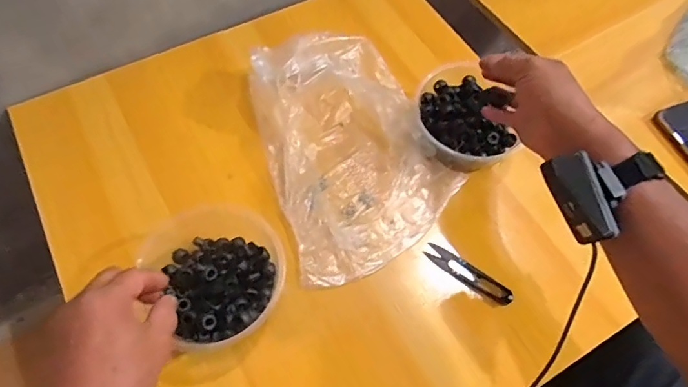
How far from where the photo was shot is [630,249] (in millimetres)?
350

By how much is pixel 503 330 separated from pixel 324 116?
333 mm

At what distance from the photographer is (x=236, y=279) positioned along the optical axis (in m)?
0.470

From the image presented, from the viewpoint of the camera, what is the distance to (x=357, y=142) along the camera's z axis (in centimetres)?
58.6

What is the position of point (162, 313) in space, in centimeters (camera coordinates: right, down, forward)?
(-14.2, 9.4, 36.5)

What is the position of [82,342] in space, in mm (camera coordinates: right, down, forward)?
(-176, 101, 314)

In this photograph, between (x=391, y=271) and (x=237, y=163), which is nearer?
(x=391, y=271)

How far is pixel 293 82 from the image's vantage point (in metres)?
0.564

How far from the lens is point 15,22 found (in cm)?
55.9

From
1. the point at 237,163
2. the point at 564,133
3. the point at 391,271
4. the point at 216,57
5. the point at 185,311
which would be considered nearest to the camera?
the point at 564,133

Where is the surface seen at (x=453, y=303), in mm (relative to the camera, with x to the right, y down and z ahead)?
(116, 117, 494)

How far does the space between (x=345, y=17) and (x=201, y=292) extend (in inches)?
17.72

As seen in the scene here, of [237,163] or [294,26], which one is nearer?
[237,163]

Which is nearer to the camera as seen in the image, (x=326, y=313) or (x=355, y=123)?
(x=326, y=313)

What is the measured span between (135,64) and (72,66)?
0.269ft

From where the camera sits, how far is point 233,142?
58.0 centimetres

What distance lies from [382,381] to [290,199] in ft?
0.708

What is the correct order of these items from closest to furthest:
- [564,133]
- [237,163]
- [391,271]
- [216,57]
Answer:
[564,133], [391,271], [237,163], [216,57]

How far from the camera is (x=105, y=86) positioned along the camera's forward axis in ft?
2.009

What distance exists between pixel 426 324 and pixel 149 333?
27.1 cm

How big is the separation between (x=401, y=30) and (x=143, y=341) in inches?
21.34

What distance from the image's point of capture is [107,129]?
588 mm

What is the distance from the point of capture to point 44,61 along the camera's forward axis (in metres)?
0.600
